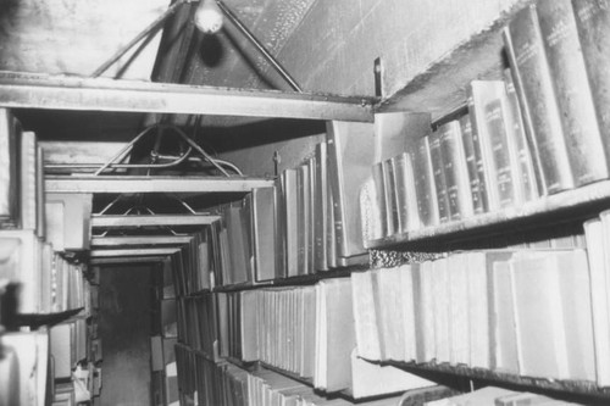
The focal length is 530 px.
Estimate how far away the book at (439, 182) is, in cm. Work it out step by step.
Opposite edges: (433, 132), (445, 221)
Actual size ≈ 21.5 cm
Size in pixels = sqrt((445 - 433)^2 + (221 - 132)^2) = 90 px
Distance = focal length * actual size / size in pixels = 530 * 21.5 / 90 = 126.6 cm
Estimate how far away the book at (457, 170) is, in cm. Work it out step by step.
Opposite edges: (447, 123), (463, 218)
Actual size ≈ 21.8 cm
Size in pixels = sqrt((463 - 447)^2 + (218 - 123)^2) = 96 px
Distance = focal length * actual size / size in pixels = 530 * 21.8 / 96 = 120.4 cm
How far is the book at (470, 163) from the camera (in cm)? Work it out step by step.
Opposite edges: (465, 115), (480, 213)
Actual size ≈ 21.6 cm
Size in pixels = sqrt((480 - 465)^2 + (213 - 115)^2) = 99 px
Distance = focal length * actual size / size in pixels = 530 * 21.6 / 99 = 115.6 cm
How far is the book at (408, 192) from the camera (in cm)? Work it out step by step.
Opposite edges: (403, 153), (409, 232)
Actual size ≈ 21.0 cm
Size in pixels = sqrt((409 - 403)^2 + (232 - 153)^2) = 79 px
Distance = focal length * actual size / size in pixels = 530 * 21.0 / 79 = 140.9 cm
